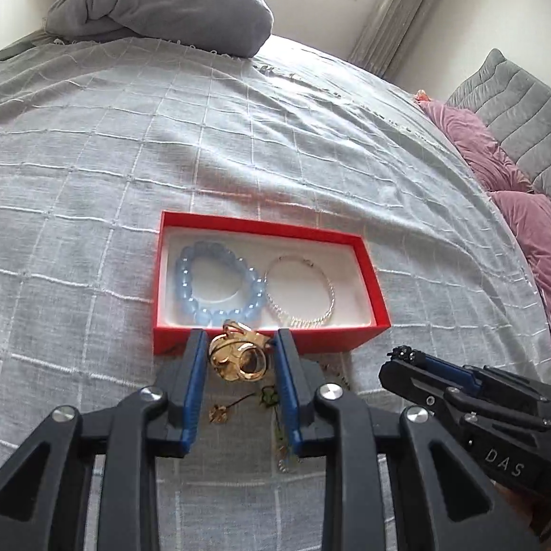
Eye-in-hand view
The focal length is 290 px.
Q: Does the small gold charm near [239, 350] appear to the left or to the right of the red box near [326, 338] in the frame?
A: Left.
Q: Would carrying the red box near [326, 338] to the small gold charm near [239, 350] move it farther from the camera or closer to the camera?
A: Closer.
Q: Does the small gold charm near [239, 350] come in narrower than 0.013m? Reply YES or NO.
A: NO.
